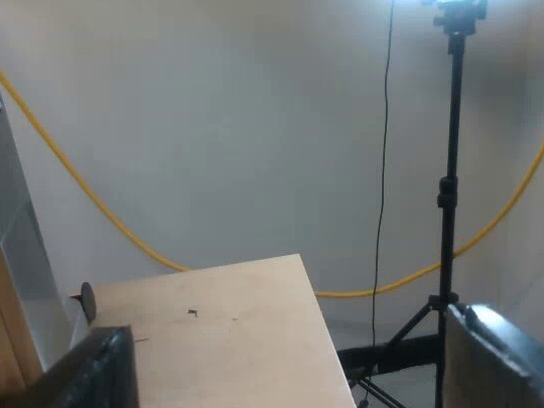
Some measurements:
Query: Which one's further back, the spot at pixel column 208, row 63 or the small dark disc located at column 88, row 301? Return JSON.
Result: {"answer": "spot at pixel column 208, row 63"}
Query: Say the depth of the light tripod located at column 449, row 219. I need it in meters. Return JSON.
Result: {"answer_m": 1.19}
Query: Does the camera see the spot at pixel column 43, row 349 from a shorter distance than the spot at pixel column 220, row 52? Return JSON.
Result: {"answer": true}
